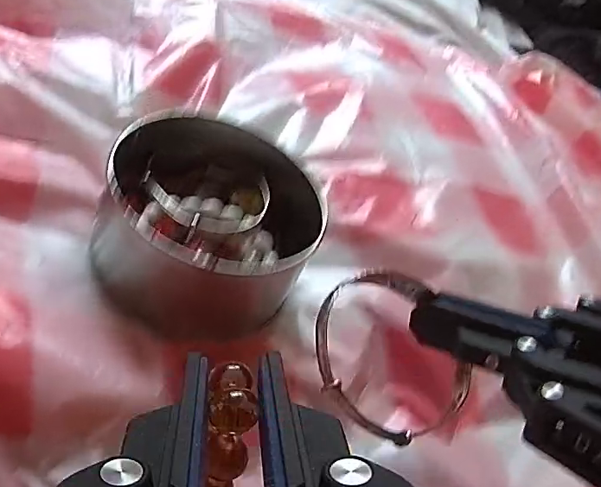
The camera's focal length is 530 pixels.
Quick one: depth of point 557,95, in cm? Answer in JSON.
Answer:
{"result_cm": 54.5}
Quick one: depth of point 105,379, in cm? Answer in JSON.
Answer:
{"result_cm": 16.8}
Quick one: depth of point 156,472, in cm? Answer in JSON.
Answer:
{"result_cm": 8.0}
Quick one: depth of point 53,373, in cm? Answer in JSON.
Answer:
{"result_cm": 15.5}
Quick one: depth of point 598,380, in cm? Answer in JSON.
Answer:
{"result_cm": 14.3}
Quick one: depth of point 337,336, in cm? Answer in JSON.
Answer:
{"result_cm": 24.0}
